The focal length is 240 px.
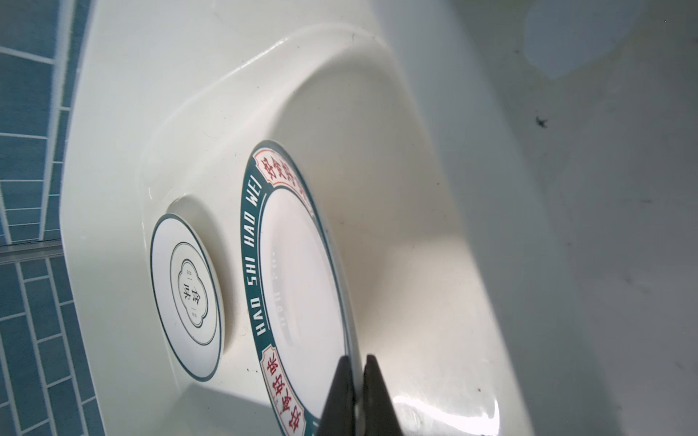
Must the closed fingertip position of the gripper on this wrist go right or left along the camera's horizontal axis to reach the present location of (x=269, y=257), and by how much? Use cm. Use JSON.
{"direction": "left", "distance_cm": 6.2}

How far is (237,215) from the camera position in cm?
21.8

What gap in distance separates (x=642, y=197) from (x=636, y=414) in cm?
7.5

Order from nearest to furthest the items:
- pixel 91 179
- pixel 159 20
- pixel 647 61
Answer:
pixel 647 61
pixel 159 20
pixel 91 179

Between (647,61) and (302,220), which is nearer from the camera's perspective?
(647,61)

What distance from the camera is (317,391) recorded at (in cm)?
15.5

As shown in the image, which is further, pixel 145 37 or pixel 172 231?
pixel 172 231

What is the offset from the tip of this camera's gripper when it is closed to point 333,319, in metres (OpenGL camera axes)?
(-0.010, 0.004, -0.037)

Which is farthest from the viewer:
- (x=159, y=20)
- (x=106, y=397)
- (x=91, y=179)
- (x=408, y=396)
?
(x=106, y=397)

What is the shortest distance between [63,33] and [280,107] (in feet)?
0.547

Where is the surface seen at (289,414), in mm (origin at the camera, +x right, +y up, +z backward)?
(-46, -124, -173)

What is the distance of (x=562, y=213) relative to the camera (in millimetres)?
95

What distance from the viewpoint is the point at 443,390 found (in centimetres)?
12.8

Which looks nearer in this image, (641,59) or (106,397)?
(641,59)

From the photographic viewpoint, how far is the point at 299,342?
17.0cm

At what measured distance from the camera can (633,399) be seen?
0.091 m

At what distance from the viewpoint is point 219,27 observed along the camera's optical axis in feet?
0.382

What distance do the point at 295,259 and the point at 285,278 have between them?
2.6 cm

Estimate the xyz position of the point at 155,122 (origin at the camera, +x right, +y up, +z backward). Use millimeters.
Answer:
(-150, 73, -185)

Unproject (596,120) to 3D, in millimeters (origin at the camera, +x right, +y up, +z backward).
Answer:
(86, 35, -88)

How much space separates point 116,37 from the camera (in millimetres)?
118

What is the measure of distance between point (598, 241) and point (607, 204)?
13mm

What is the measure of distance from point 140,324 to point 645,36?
1.602 feet

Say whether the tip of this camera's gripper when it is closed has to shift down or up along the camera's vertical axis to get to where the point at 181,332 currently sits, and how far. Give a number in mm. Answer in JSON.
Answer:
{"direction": "down", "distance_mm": 75}

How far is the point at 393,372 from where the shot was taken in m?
0.146

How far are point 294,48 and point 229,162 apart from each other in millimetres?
118

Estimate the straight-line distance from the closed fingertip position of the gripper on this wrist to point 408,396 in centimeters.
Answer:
7.1
